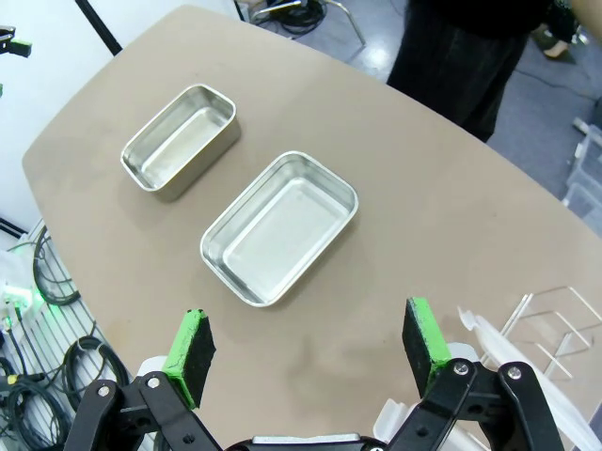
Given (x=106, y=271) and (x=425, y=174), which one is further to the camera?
(x=106, y=271)

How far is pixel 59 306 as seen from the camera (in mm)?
626

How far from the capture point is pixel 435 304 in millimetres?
392

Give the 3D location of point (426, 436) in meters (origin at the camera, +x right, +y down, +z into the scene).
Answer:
(0.029, 0.047, 0.066)

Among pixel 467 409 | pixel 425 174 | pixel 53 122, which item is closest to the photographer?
pixel 467 409

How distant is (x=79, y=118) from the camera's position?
25.28 inches

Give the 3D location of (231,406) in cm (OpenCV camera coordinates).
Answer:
(-8.7, 21.8, 38.7)

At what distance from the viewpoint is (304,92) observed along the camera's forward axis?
540mm

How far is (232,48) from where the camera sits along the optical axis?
616 millimetres

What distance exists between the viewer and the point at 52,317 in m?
0.62

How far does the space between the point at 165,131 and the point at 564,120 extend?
1.90 meters

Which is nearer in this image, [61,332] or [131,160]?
[131,160]

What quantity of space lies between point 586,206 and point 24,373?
79.64 inches

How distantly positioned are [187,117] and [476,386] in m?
0.59

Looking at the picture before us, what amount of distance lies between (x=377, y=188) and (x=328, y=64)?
262 millimetres

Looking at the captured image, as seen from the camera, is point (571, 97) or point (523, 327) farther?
point (571, 97)

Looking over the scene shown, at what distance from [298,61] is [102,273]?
1.634 feet

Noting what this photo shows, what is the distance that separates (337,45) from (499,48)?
1.45 meters

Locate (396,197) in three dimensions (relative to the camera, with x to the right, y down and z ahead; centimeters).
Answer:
(12.8, -4.7, 44.8)

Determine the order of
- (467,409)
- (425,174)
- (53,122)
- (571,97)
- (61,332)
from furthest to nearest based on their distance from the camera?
(571,97) → (53,122) → (61,332) → (425,174) → (467,409)

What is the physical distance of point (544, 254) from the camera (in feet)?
1.26

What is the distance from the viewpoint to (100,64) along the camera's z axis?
1.21 metres

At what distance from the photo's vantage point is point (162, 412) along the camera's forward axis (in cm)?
7.8
